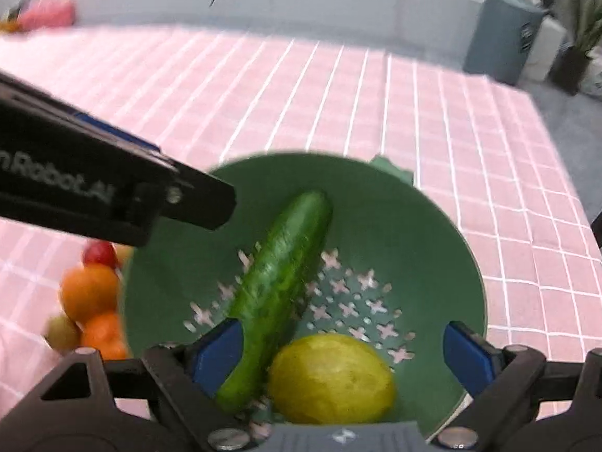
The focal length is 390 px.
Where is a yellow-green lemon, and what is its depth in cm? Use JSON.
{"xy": [332, 380], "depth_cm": 17.5}
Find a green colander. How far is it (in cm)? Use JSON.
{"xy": [402, 237], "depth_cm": 25.4}
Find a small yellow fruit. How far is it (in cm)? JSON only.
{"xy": [61, 333], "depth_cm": 19.8}
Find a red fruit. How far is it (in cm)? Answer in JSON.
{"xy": [98, 253], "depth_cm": 22.7}
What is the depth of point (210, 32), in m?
0.525
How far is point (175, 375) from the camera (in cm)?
7.6
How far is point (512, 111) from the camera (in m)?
0.490
